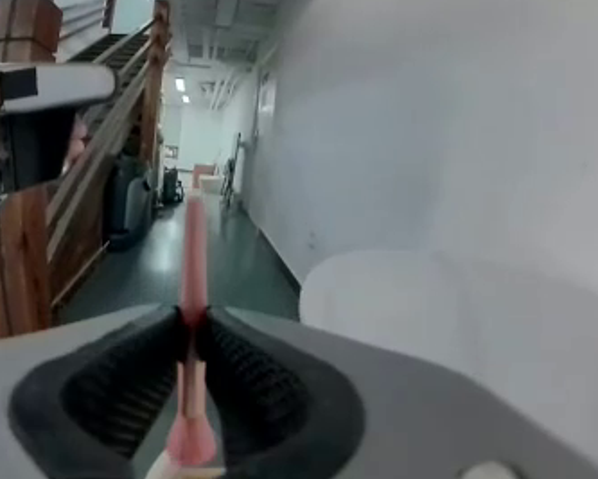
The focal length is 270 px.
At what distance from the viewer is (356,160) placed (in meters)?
1.414

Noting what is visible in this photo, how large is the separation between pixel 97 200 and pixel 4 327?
109.2 centimetres

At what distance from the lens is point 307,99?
1984 millimetres

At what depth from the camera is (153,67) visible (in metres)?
2.180

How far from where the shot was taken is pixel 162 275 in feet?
5.840

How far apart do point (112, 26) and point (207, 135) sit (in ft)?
9.582

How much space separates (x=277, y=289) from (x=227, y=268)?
446mm

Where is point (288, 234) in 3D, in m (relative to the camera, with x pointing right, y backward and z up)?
(-0.087, -2.348, 0.043)

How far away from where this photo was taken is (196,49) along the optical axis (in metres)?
3.441

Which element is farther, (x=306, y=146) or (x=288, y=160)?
(x=288, y=160)

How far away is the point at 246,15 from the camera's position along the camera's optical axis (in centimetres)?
276.7

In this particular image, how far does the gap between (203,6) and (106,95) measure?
3.733m

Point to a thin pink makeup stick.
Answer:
(193, 253)

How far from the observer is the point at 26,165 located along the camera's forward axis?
0.129 m

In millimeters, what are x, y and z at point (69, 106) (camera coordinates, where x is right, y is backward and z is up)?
(-149, -121, 85)

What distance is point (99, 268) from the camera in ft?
5.054

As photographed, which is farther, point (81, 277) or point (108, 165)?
point (108, 165)

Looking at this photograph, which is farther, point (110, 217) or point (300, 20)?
point (300, 20)
